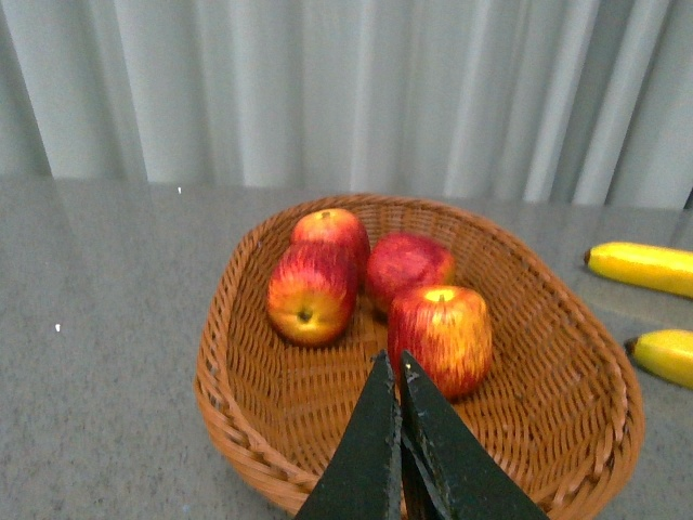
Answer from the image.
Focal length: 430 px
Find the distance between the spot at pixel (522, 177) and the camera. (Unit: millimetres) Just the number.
647
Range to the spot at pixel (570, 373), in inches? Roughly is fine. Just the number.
10
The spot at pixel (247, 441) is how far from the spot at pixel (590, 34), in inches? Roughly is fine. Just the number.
24
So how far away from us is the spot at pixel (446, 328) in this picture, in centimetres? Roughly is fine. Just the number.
25
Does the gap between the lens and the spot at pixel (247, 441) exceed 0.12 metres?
yep
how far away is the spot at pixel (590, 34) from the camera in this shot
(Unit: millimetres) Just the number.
532
